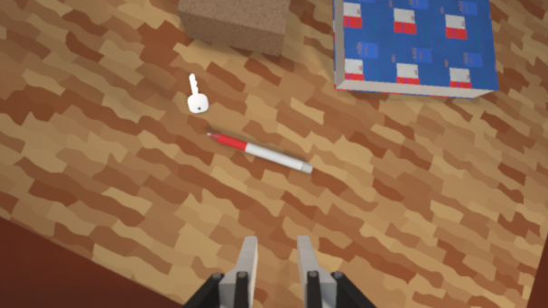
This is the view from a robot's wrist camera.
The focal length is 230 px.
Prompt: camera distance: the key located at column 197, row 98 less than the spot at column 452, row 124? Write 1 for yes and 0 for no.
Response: 1

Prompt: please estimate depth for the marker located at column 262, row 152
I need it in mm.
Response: 276

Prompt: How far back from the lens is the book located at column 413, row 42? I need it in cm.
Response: 29.5

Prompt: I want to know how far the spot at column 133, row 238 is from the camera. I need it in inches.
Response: 10.1

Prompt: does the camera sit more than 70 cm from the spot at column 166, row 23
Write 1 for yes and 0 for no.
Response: 0

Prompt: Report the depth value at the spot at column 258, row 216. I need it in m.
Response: 0.278

